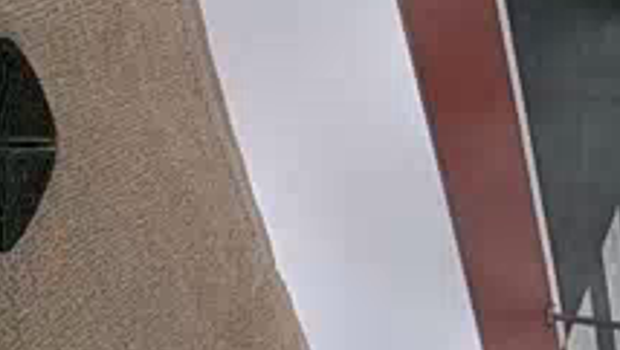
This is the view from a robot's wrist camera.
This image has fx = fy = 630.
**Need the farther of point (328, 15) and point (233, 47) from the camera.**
point (328, 15)

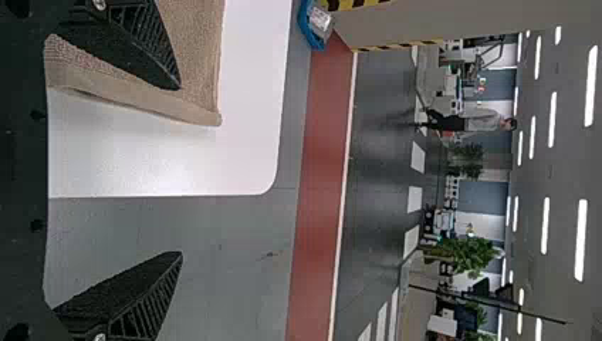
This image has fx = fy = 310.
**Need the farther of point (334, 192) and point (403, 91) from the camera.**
point (403, 91)

